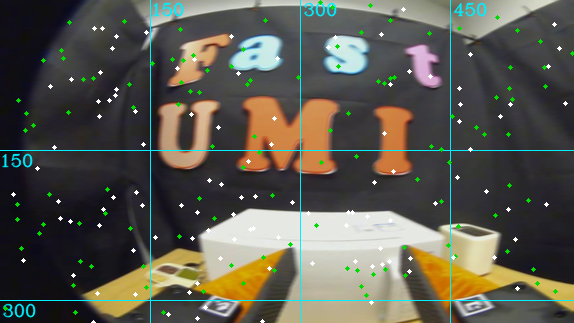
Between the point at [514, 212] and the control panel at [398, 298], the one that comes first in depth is the control panel at [398, 298].
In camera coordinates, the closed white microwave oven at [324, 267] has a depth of 29.7 centimetres.
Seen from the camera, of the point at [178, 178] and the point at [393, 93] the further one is the point at [178, 178].
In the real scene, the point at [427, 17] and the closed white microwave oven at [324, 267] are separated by 205.5 centimetres, point to point.
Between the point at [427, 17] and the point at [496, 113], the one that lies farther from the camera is the point at [427, 17].
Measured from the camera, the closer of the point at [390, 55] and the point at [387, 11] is the point at [390, 55].
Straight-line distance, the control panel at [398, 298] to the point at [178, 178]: 90.0 centimetres.
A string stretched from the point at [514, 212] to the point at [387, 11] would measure 170.5 centimetres.
